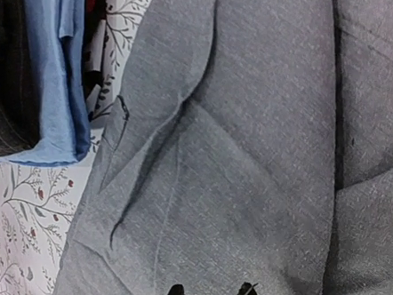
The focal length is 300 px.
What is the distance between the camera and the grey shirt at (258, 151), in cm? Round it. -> Roughly 12 centimeters.
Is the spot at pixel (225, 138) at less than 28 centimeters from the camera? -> yes
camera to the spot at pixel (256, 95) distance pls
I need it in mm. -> It's 121 millimeters away.
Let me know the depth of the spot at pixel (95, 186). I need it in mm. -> About 189 millimeters.
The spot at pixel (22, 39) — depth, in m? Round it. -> About 0.16 meters.
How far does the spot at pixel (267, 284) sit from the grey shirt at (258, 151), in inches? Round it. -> I get 2 inches.
